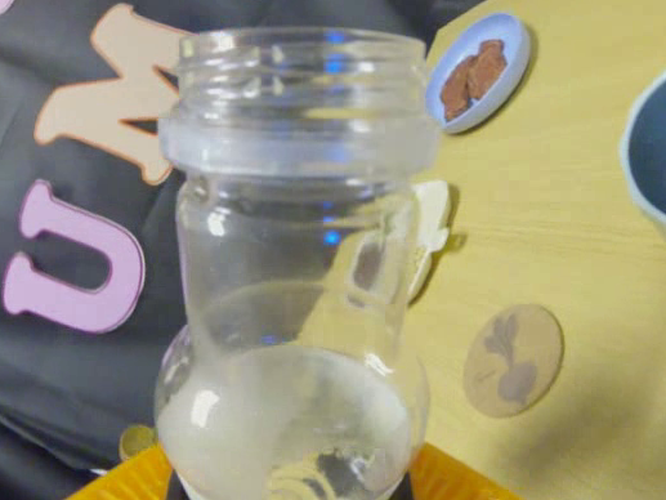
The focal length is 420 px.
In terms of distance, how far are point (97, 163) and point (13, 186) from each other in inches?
7.30

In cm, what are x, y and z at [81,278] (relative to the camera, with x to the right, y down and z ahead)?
(-45.6, 5.7, 67.1)

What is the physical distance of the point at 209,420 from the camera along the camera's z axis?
0.077 meters

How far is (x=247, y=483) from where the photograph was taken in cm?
7.4

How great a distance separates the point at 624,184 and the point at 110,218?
0.731 m

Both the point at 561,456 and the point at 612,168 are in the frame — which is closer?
the point at 561,456

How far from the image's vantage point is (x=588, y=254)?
24.8 cm

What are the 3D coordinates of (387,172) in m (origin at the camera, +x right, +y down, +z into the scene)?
(0.008, -0.013, 0.062)

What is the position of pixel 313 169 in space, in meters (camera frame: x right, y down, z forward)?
(-0.003, -0.013, 0.058)

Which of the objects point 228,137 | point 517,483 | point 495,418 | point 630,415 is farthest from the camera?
point 495,418

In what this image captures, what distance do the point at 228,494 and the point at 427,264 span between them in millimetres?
352

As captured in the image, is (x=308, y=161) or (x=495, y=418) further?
(x=495, y=418)

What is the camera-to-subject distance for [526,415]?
226mm

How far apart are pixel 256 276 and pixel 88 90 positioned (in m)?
0.768

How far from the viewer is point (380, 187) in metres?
0.064

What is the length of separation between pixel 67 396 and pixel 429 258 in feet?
2.485

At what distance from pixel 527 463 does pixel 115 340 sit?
2.387 ft

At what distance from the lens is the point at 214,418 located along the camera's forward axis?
3.01 inches

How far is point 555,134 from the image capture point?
0.325m

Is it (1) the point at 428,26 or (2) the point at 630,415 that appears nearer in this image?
(2) the point at 630,415

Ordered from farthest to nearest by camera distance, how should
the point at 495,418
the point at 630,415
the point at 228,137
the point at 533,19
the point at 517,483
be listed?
the point at 533,19, the point at 495,418, the point at 517,483, the point at 630,415, the point at 228,137

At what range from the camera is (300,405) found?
2.98 inches

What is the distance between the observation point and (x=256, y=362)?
75 mm
